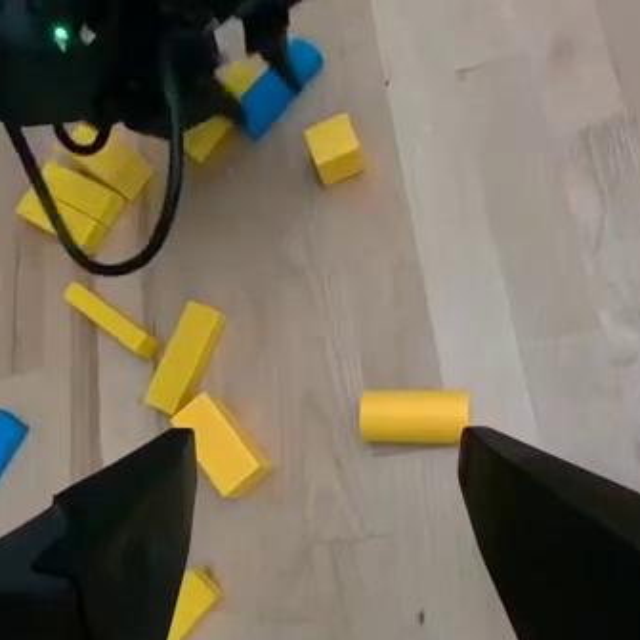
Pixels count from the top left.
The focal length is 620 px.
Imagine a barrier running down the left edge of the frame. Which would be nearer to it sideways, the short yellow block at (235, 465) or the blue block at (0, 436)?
the blue block

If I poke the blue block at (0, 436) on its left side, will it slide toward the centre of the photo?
yes

